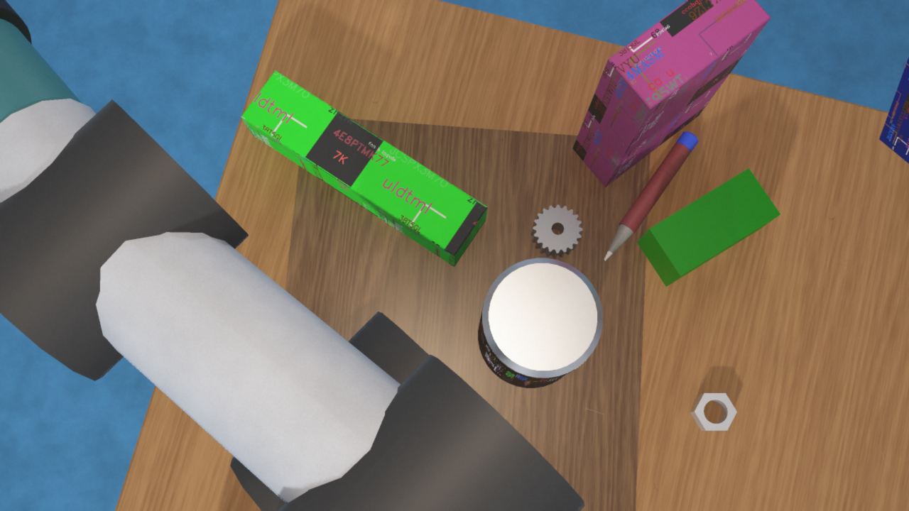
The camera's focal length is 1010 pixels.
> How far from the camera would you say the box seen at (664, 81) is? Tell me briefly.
57.4 centimeters, roughly.
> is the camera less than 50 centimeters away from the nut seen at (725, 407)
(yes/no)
No.
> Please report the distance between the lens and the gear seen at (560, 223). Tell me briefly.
Close to 71.7 centimeters.
